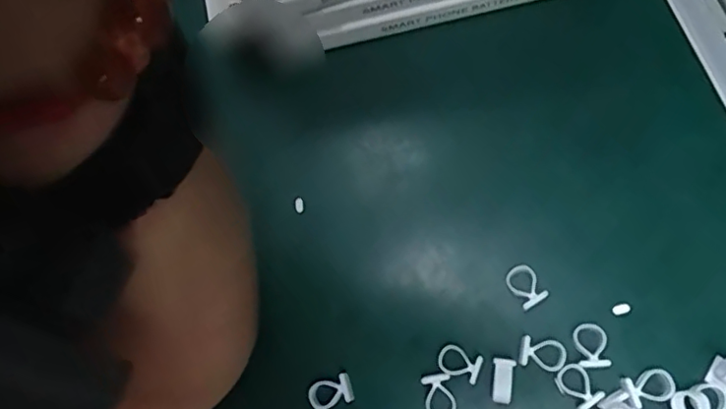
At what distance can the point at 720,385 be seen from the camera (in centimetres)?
23.4

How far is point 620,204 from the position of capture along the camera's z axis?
269 mm

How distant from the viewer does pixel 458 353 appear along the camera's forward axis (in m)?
0.252

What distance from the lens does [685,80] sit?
0.904 feet

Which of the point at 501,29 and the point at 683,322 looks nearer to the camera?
the point at 683,322

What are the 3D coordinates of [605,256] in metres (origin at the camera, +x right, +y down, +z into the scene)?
(0.107, 0.023, 0.261)

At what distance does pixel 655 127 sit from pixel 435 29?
4.53 inches

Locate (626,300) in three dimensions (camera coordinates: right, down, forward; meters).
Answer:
(0.112, 0.041, 0.252)

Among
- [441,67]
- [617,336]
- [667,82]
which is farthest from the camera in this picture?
[441,67]

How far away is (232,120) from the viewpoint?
317 mm

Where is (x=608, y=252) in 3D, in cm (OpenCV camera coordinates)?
(10.9, 2.1, 26.1)

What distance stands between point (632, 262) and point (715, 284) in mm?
34

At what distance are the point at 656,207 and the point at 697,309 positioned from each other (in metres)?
0.046

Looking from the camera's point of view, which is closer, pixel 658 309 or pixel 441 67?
pixel 658 309

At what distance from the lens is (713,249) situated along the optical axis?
0.253 metres

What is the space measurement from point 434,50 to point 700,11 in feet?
0.418

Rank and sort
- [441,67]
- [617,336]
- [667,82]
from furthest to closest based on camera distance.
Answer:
[441,67]
[667,82]
[617,336]

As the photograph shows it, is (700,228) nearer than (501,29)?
Yes

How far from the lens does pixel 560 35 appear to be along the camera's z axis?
291mm

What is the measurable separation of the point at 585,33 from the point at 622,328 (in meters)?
0.142

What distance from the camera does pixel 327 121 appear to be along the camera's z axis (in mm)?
348

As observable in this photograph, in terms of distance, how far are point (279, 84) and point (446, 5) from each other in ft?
0.315

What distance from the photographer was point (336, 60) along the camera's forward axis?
1.024ft
